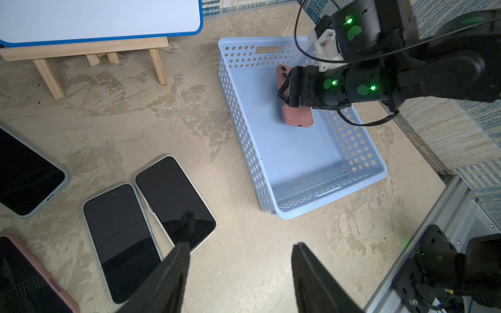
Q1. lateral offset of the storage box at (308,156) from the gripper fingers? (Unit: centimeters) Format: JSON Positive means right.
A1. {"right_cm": 14.6}

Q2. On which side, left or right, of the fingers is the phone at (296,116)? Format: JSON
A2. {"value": "right"}

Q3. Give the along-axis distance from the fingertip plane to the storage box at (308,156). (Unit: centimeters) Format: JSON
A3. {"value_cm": 28.4}

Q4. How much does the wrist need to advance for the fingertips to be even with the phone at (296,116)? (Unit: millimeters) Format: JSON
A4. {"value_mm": 309}

